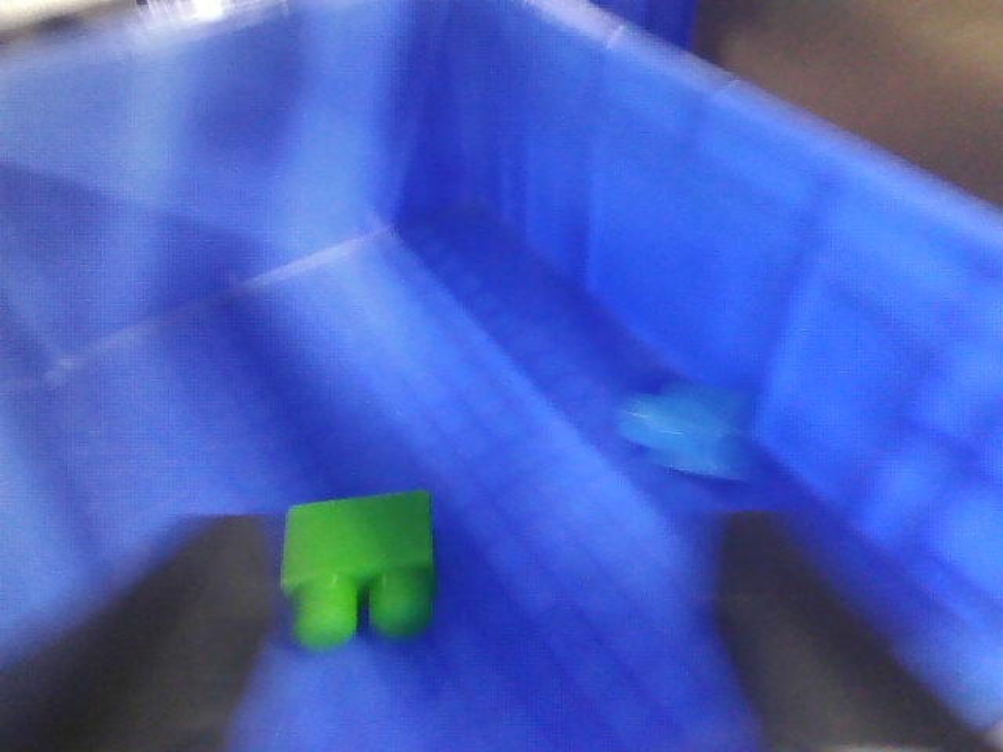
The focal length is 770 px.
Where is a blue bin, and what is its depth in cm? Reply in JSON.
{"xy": [333, 249], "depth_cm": 52.9}
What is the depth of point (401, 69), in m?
0.48
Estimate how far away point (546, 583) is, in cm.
35.9
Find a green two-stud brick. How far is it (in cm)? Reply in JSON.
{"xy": [356, 552], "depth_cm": 34.3}
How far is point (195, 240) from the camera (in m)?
0.47
